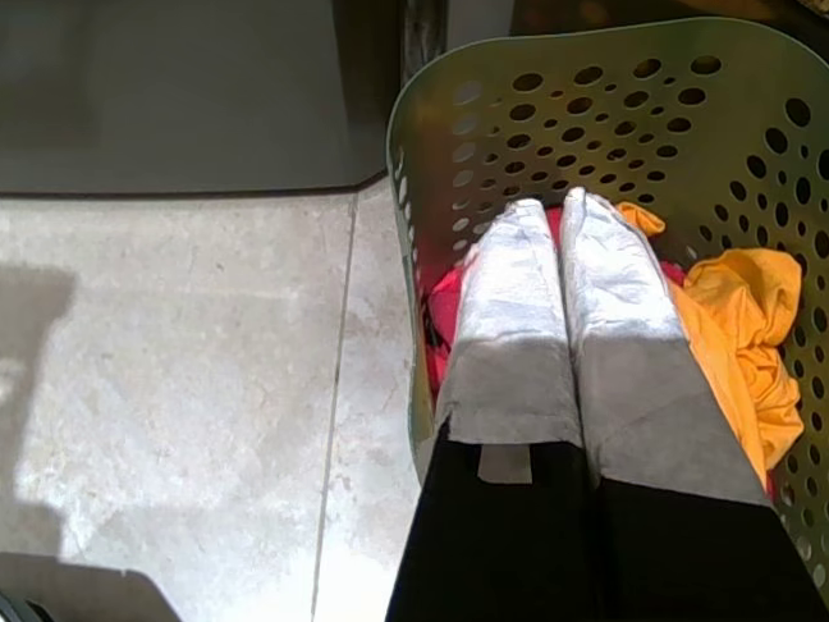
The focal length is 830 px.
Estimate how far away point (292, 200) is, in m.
0.780
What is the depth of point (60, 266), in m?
0.732
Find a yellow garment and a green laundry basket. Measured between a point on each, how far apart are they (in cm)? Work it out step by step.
Yellow garment: pixel (736, 300), depth ≈ 55.8 cm
Green laundry basket: pixel (691, 117), depth ≈ 58.1 cm
Gap in the image plane ≈ 13.0 cm
Depth gap = 58.1 − 55.8 = 2.3 cm
Total distance = √(gap in the image plane² + depth gap²) = √(13.0² + 2.3²) = 13.2 cm
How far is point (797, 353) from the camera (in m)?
0.562
